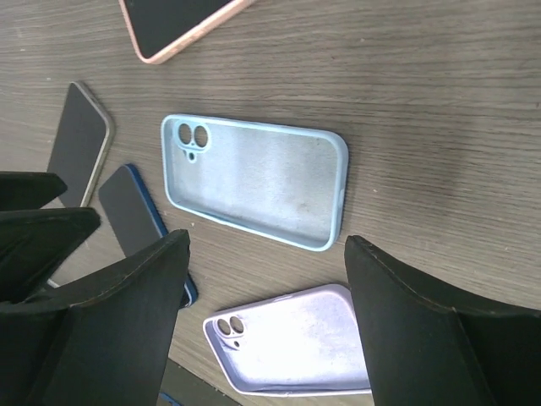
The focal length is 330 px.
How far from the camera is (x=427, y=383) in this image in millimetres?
74

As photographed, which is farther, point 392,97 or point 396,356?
point 392,97

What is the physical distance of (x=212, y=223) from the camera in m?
0.27

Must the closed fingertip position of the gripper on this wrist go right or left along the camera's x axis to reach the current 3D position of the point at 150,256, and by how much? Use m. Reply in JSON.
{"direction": "left", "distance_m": 0.038}

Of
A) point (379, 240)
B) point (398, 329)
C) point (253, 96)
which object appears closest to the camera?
point (398, 329)

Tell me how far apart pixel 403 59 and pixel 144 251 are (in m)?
0.15

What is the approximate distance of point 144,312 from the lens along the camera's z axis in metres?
0.10

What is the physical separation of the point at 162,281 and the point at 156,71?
0.21 m

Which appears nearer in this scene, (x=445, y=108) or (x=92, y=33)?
(x=445, y=108)

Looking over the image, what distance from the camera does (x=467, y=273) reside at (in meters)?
0.18

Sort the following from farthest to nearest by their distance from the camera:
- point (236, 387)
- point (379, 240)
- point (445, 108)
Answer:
point (236, 387) → point (379, 240) → point (445, 108)

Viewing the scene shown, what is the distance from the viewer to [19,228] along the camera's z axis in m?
0.16

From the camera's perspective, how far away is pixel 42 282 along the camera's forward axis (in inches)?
6.91

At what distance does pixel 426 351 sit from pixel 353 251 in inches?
2.60

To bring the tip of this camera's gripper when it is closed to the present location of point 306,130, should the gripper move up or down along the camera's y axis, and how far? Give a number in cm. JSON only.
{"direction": "up", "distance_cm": 6.2}

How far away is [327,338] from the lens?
0.23 metres

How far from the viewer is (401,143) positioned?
17.7 centimetres

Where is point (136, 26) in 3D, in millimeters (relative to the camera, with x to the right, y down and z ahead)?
(-102, -132, 247)

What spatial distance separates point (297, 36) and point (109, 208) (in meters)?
0.26

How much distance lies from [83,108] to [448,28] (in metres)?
0.31

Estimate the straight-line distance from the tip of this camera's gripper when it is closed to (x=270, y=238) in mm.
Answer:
94

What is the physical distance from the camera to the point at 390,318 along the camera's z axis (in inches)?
3.68

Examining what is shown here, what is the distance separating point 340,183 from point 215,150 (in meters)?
0.10

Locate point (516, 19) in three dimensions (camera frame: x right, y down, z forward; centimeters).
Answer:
(10.4, -7.8, 14.0)

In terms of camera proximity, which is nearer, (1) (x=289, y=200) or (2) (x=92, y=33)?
(1) (x=289, y=200)

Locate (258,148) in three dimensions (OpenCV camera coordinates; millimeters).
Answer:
(-9, -37, 228)

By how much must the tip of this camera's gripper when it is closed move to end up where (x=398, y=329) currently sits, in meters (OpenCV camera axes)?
(0.037, 0.016, -0.061)
